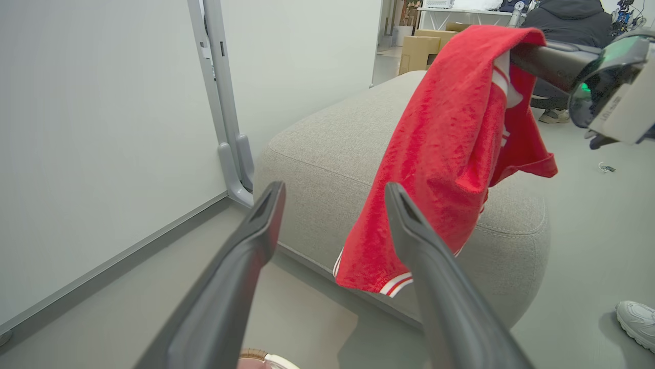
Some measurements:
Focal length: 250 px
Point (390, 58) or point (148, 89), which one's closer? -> Point (148, 89) sits closer.
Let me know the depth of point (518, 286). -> Roughly 13.7 inches from the viewpoint.
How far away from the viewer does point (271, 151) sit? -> 21.5 inches, roughly.
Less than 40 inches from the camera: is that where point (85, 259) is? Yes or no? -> yes
